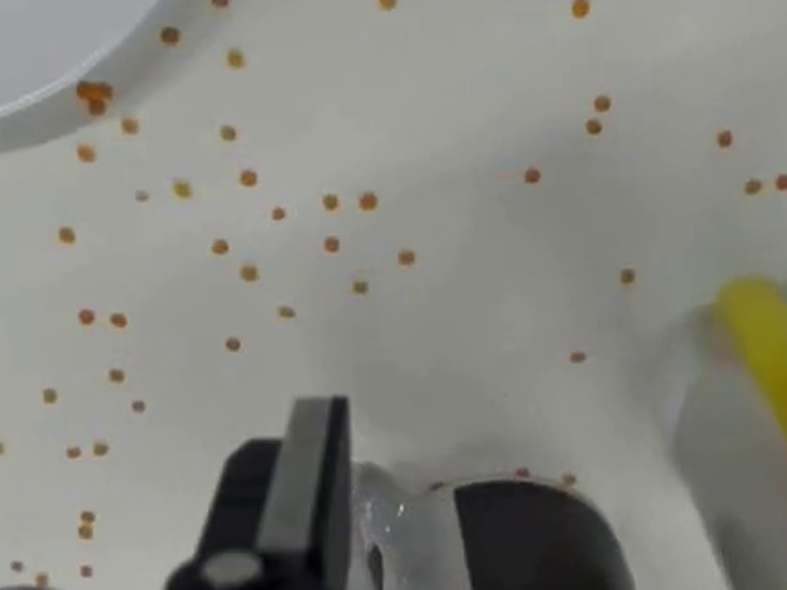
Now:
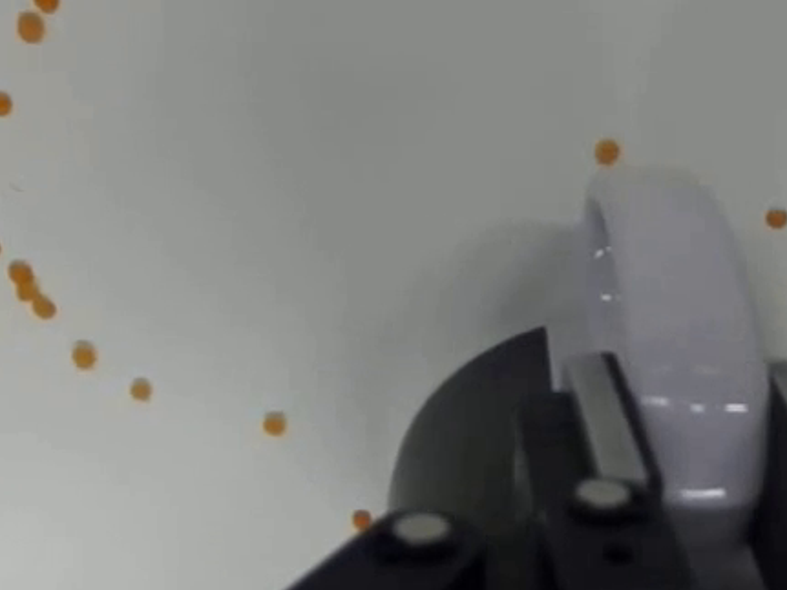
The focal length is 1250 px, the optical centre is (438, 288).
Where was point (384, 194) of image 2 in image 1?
hidden
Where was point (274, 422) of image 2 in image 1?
out of view
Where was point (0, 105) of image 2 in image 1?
[86, 571]
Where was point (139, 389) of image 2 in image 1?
out of view
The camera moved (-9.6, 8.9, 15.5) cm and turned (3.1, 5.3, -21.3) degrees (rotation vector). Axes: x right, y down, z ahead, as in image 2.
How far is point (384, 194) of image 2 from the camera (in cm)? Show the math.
Match in image 1: hidden, so can't triangulate
Estimated depth ≈ 22.6 cm
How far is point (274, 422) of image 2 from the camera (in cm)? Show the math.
Match in image 1: out of view, so can't triangulate
Estimated depth ≈ 24.5 cm
